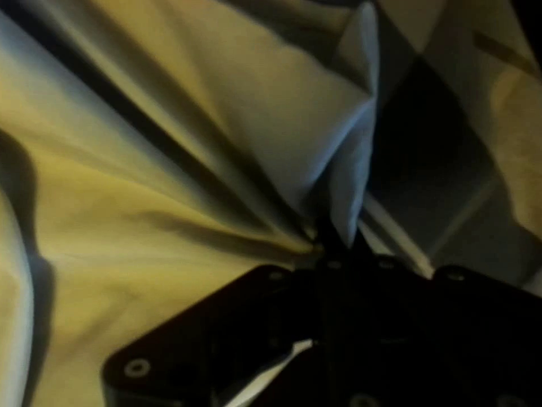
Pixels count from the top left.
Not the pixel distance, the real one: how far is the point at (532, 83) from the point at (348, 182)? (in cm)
16.6 cm
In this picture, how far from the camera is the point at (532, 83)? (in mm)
245 mm
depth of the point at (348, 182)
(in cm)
15.3 cm
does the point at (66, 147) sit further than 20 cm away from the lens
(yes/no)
no
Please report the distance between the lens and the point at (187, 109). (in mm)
156 mm
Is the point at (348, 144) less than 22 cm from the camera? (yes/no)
yes
